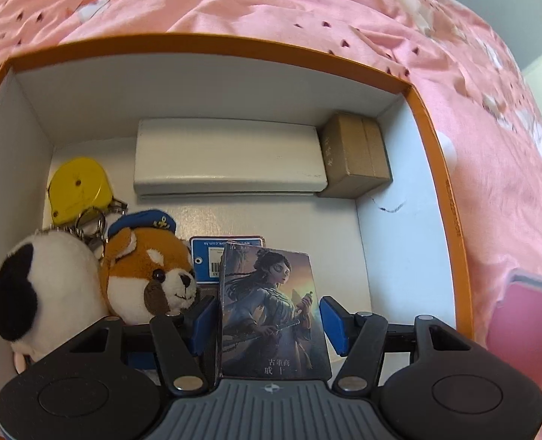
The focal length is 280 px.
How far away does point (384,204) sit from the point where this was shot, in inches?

About 8.8 inches.

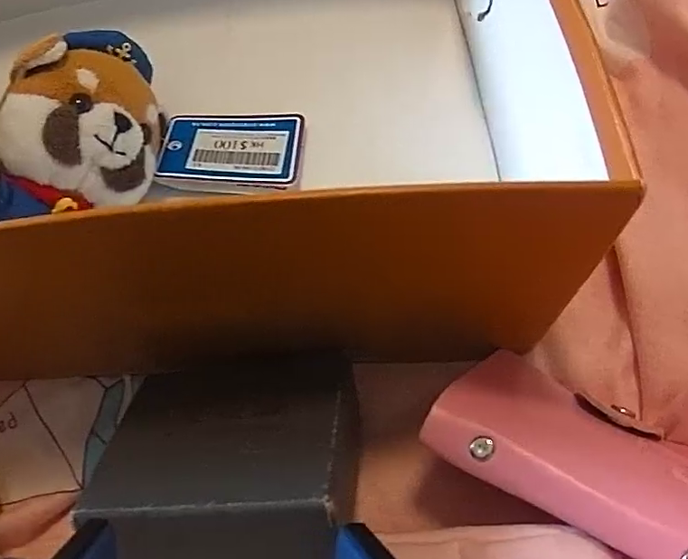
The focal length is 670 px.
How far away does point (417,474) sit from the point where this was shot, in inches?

About 8.3 inches.

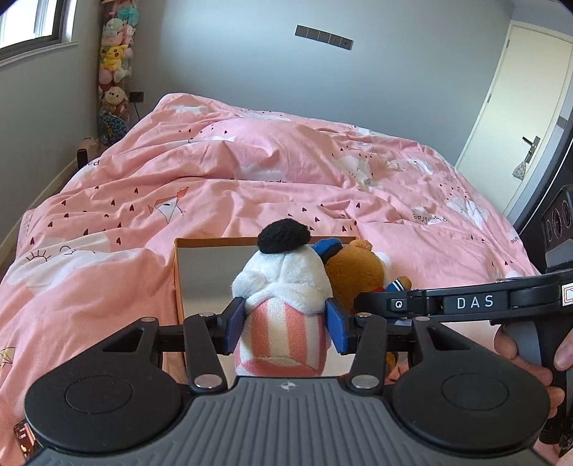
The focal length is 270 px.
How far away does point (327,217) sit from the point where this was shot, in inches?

About 22.2 inches.

